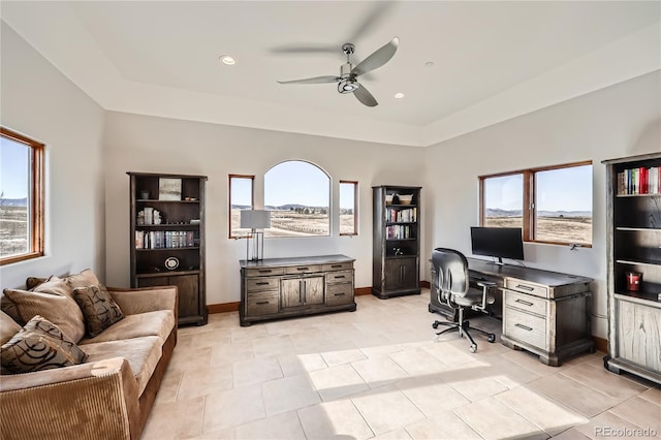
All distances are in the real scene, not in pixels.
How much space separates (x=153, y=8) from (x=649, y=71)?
15.0 ft

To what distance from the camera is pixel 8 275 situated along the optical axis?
2.09 meters

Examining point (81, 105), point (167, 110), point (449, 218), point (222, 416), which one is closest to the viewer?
point (222, 416)

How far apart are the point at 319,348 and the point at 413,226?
3026mm

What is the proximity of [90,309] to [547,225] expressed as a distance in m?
4.98

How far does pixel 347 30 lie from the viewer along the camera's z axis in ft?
8.70

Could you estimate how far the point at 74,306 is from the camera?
2.27 meters

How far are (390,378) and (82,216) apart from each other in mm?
3641

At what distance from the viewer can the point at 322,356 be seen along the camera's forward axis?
9.60 feet

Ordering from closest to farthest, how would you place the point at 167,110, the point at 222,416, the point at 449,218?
the point at 222,416, the point at 167,110, the point at 449,218

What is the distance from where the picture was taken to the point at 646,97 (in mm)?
2777

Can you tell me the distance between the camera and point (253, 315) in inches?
149

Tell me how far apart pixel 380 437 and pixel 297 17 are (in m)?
3.29

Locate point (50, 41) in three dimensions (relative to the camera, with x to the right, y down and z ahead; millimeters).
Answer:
(-2381, -1513, 2432)

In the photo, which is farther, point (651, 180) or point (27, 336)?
point (651, 180)

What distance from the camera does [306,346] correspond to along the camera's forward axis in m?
3.17

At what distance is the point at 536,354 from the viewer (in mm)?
2900

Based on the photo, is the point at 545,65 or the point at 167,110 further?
the point at 167,110

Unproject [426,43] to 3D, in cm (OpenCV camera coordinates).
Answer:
(96, -177, 288)

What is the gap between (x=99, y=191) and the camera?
3.58m

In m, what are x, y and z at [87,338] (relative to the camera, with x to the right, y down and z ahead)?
(-1.95, 0.95, 2.29)

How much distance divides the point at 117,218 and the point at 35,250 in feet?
4.41

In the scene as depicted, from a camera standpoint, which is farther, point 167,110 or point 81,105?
point 167,110
